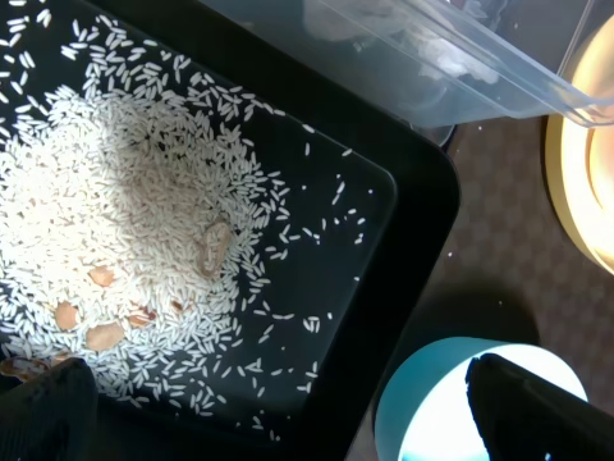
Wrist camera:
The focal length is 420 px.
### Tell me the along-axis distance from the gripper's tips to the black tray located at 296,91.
5.3 inches

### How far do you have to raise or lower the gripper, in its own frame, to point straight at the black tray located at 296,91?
Up: 1.8 inches

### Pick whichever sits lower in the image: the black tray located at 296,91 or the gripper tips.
The gripper tips

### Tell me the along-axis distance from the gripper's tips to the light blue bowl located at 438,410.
4.2 inches

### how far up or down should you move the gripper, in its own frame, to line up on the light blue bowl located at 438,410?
Down: 5.4 inches

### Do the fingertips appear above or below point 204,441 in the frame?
Above

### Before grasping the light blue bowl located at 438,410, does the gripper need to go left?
No

